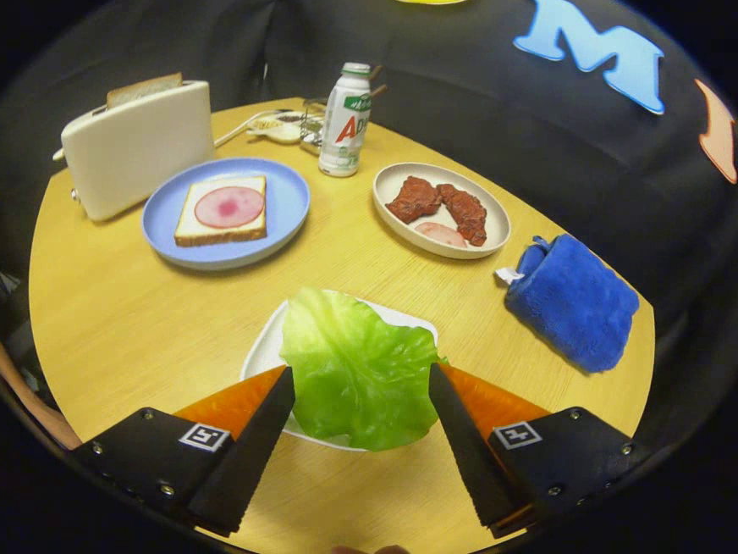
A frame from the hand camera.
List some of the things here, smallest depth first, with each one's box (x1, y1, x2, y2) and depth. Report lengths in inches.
1. white plate: [240, 298, 438, 452]; 7.7 in
2. blue cloth: [505, 235, 639, 373]; 9.5 in
3. bread slice: [174, 175, 267, 247]; 9.9 in
4. pink ham slice: [194, 186, 264, 229]; 11.2 in
5. white bottle: [318, 63, 371, 177]; 12.1 in
6. pink ham slice: [415, 222, 467, 247]; 13.2 in
7. blue plate: [142, 158, 311, 270]; 13.3 in
8. white plate: [373, 163, 511, 259]; 15.4 in

